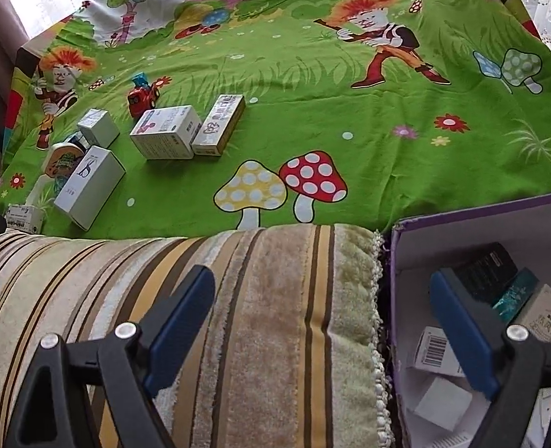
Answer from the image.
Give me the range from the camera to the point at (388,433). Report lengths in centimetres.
11.6cm from the camera.
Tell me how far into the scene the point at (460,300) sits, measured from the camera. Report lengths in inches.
Close to 3.2in.
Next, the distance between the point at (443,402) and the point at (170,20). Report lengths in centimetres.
Somewhere around 73.5cm.
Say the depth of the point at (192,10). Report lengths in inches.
19.1in, roughly.
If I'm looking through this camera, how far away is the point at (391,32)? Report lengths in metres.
The point at (391,32) sits about 0.349m away.
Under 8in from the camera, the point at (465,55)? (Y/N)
N
